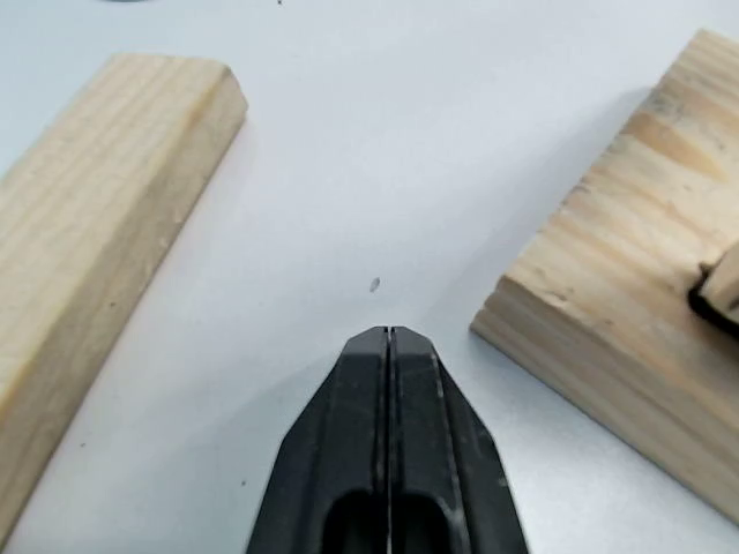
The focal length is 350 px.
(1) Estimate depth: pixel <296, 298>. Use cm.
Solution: 11.0 cm.
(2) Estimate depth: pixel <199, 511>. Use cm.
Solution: 8.7 cm.
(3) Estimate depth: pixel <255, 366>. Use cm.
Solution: 10.2 cm.
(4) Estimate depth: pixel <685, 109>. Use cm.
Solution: 10.5 cm.
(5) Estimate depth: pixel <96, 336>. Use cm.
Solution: 9.8 cm.
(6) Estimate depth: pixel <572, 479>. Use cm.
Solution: 8.8 cm.
